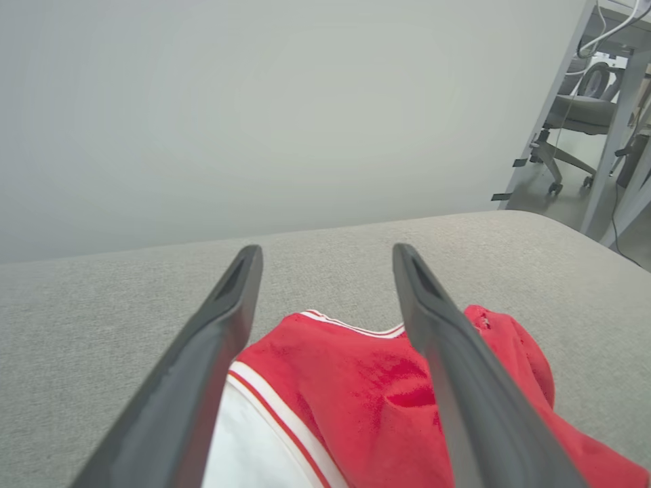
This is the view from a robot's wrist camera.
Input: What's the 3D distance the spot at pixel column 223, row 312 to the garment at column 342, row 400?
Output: 140 millimeters
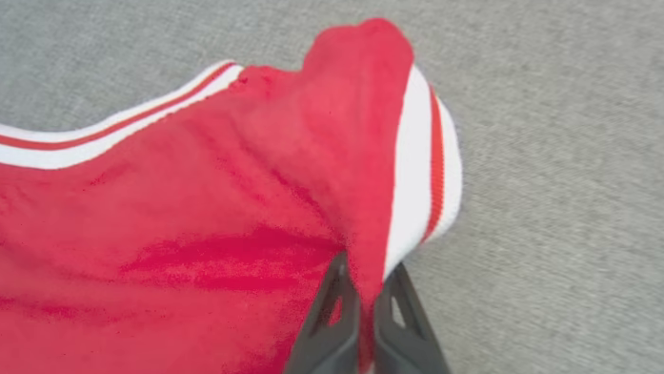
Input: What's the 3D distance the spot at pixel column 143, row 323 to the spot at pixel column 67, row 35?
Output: 131 millimeters
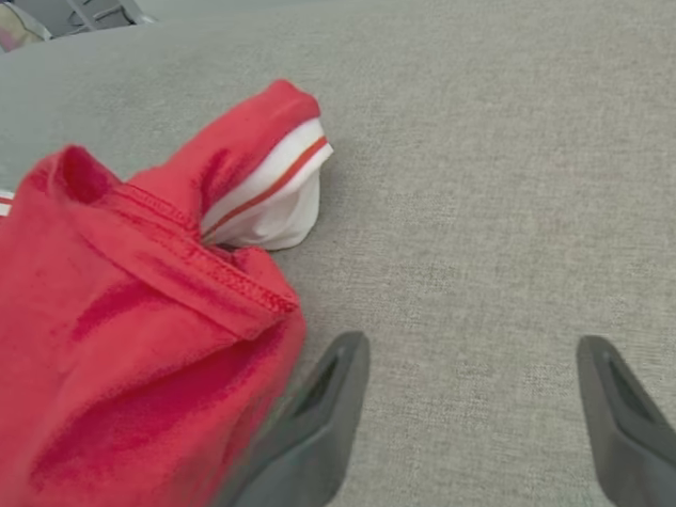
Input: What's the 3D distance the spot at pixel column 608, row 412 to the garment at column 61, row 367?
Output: 157 millimeters
